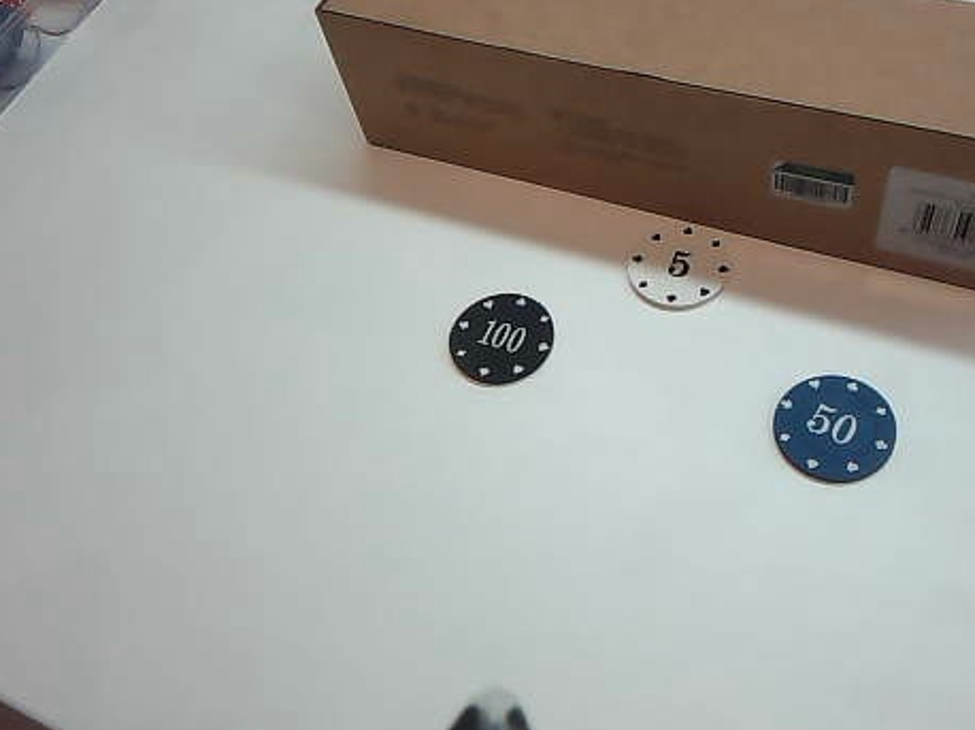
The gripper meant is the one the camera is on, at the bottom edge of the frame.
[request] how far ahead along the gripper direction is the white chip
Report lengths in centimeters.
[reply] 25.5
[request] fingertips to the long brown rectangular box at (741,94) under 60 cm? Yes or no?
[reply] Yes.
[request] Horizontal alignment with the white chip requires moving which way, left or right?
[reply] right
